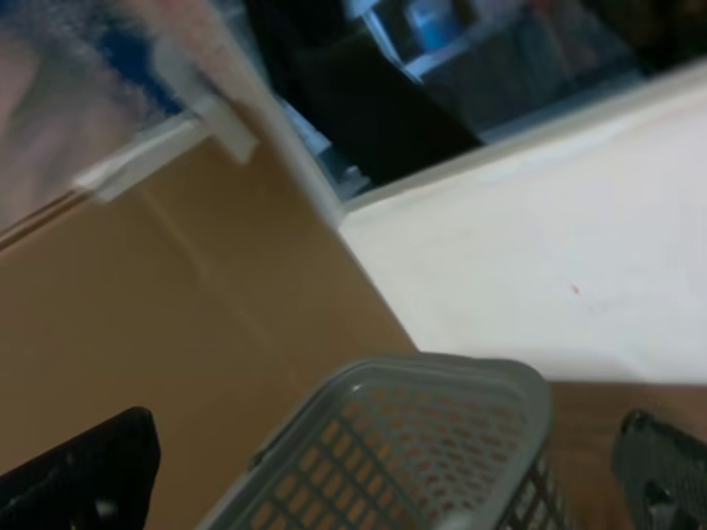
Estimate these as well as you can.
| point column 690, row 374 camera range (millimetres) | 575 |
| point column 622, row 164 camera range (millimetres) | 473 |
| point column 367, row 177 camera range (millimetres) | 713 |
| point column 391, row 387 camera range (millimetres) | 526 |
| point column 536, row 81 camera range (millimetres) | 494 |
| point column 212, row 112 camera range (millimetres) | 682 |
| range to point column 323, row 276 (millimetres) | 756 |
